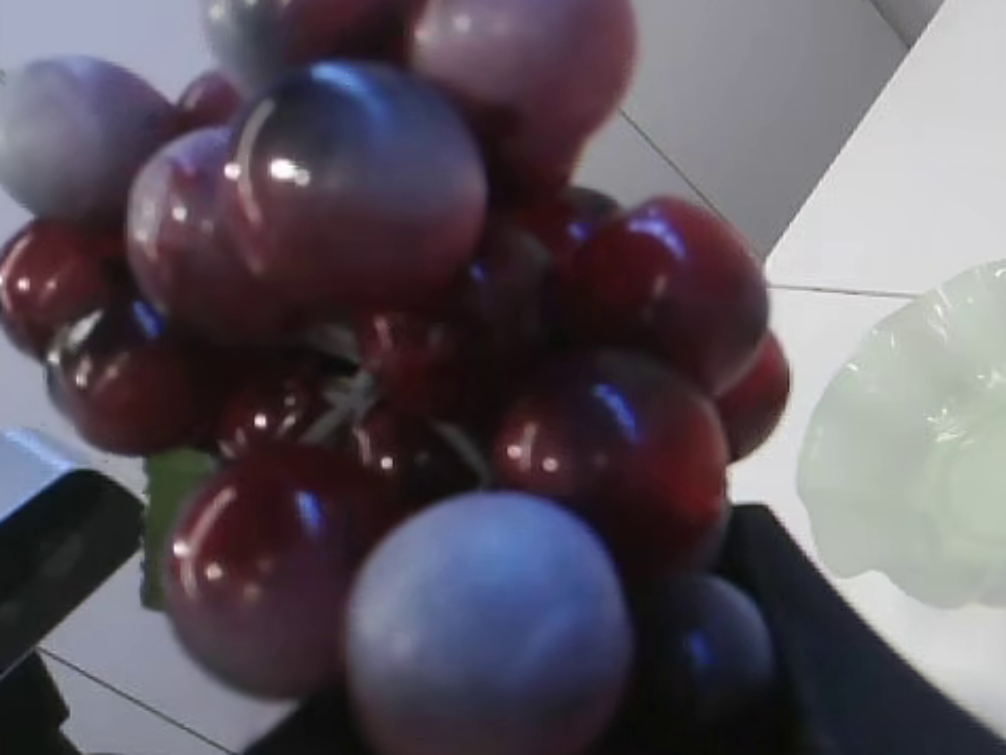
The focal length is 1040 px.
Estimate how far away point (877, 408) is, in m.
0.65
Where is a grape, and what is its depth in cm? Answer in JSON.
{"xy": [487, 613], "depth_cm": 6.5}
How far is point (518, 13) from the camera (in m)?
0.08
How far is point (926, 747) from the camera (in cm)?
7.2
